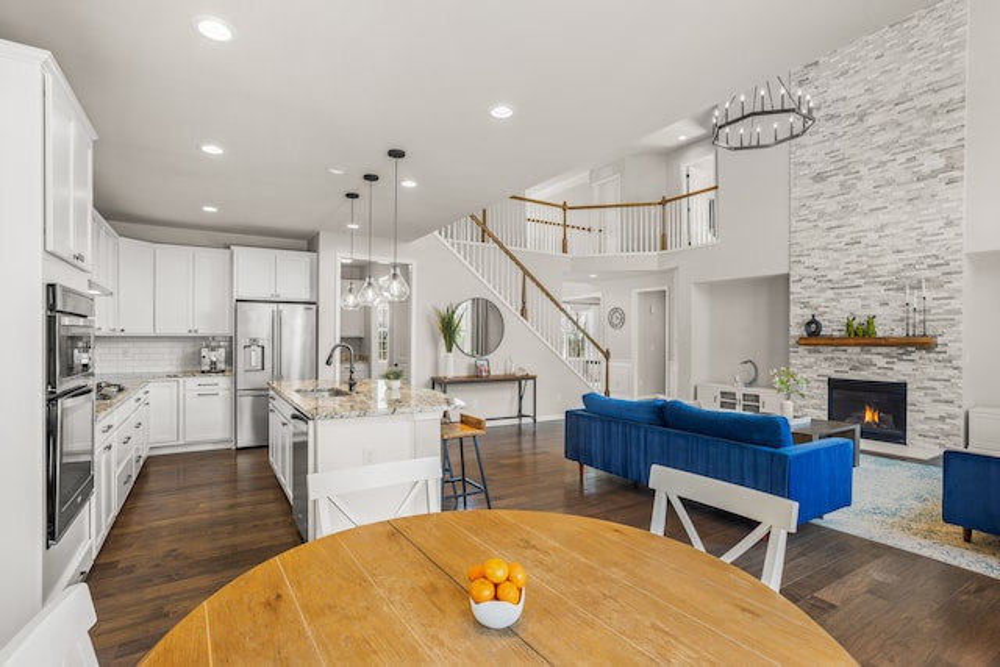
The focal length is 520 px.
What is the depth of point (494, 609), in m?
1.049
